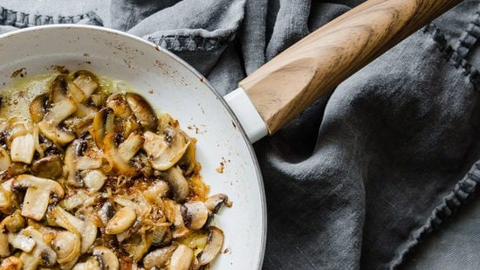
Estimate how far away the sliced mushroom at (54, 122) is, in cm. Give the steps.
Opposite edges: (60, 96), (60, 144)
Physical size ≈ 3.2 cm
Apparent size = 144 − 96 = 48 px
Focal length ≈ 1180 px
Depth = focal length × physical size / apparent size = 1180 × 3.2 / 48 = 78.7 cm
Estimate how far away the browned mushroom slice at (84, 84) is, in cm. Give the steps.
Opposite edges: (84, 69), (84, 102)
Physical size ≈ 2.2 cm
Apparent size = 102 − 69 = 33 px
Depth = focal length × physical size / apparent size = 1180 × 2.2 / 33 = 78.7 cm
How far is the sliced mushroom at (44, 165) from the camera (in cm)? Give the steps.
Opposite edges: (30, 168), (63, 168)
Physical size ≈ 2.1 cm
Apparent size = 63 − 30 = 33 px
Depth = focal length × physical size / apparent size = 1180 × 2.1 / 33 = 75.1 cm
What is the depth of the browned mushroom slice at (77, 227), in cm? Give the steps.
Opposite edges: (52, 207), (93, 246)
Physical size ≈ 3.6 cm
Apparent size = √((93 − 52)² + (246 − 207)²) = 57 px
Depth = focal length × physical size / apparent size = 1180 × 3.6 / 57 = 74.5 cm
